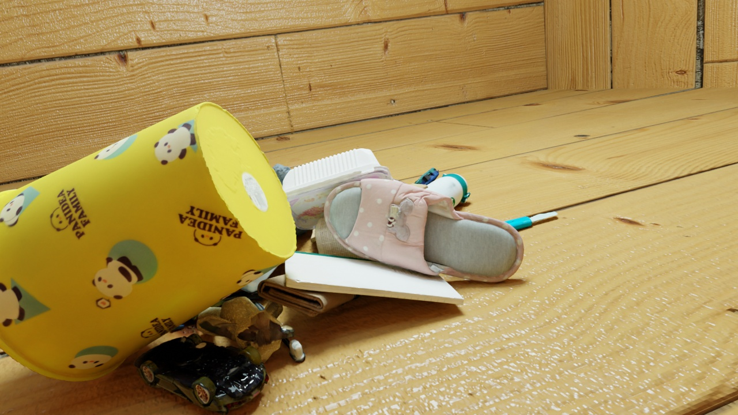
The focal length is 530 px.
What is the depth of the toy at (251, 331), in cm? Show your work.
Endpoints: (195, 323), (301, 346)
Real span ≈ 12.5 cm
Span in the image = √((301 − 195)² + (346 − 323)²) = 108 px
Distance = focal length × real span ÷ span in the image = 530 × 12.5 ÷ 108 = 61.3 cm
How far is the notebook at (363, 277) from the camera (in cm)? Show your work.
Endpoints: (285, 275), (462, 295)
Real span ≈ 22.5 cm
Span in the image = √((462 − 285)² + (295 − 275)²) = 178 px
Distance = focal length × real span ÷ span in the image = 530 × 22.5 ÷ 178 = 67.0 cm
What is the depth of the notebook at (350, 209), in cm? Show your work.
Endpoints: (314, 232), (428, 182)
Real span ≈ 21.8 cm
Span in the image = √((428 − 314)² + (232 − 182)²) = 124 px
Distance = focal length × real span ÷ span in the image = 530 × 21.8 ÷ 124 = 93.2 cm
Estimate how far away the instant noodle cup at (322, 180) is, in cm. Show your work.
Endpoints: (295, 226), (387, 167)
Real span ≈ 16.6 cm
Span in the image = √((387 − 295)² + (226 − 167)²) = 109 px
Distance = focal length × real span ÷ span in the image = 530 × 16.6 ÷ 109 = 80.7 cm
